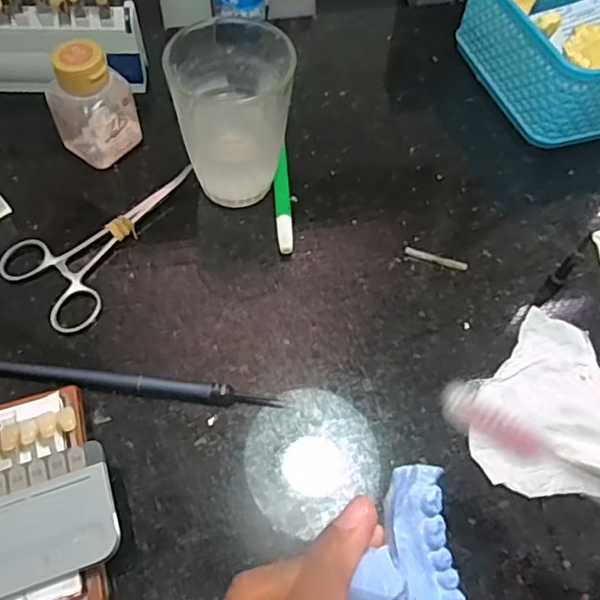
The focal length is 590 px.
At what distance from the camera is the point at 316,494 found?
0.278 meters

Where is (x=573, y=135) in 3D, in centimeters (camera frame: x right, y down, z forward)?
(17.7, -10.8, 38.9)

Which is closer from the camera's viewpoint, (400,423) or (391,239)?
(400,423)

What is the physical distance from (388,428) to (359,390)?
0.076 feet

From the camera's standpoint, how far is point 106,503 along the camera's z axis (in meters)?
0.246

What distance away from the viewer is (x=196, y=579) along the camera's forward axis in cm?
25.7

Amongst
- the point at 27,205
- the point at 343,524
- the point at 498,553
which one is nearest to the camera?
the point at 343,524

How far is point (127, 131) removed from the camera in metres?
0.364

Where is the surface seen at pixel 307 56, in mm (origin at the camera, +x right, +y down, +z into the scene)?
(5, -184, 437)

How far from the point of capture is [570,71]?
347 millimetres

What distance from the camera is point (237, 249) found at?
1.125 feet

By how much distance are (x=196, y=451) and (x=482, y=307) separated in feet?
0.564

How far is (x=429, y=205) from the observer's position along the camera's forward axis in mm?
367

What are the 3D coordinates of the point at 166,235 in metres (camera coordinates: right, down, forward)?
(-0.080, -0.038, 0.344)

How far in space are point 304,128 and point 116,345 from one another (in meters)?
0.193

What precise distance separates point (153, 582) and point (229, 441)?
0.222 feet

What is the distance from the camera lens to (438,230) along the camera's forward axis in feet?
1.174

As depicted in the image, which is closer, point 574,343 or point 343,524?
point 343,524

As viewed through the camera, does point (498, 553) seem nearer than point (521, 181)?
Yes

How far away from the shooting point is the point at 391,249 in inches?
13.78

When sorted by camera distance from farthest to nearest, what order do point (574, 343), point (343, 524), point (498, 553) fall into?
point (574, 343) > point (498, 553) > point (343, 524)

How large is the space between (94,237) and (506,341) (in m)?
0.238

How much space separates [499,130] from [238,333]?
23.0 cm
